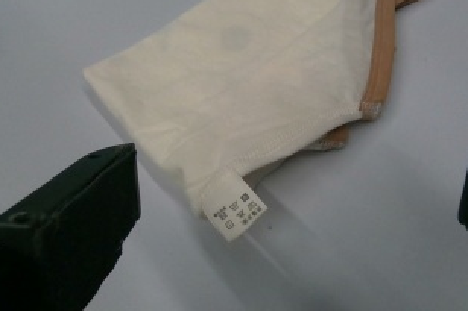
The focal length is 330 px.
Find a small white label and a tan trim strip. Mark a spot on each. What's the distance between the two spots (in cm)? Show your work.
Small white label: pixel (233, 207), depth: about 12.6 cm
Tan trim strip: pixel (376, 91), depth: about 16.9 cm
Offset across the image: about 8.5 cm
Depth offset = 16.9 - 12.6 = 4.3 cm
Distance = sqrt(offset across the image^2 + depth offset^2) = sqrt(8.5^2 + 4.3^2) = 9.5 cm
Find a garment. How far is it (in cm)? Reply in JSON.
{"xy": [257, 73], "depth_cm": 19.1}
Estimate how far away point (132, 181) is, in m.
0.073
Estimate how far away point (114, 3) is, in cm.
26.5
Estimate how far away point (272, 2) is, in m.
0.231
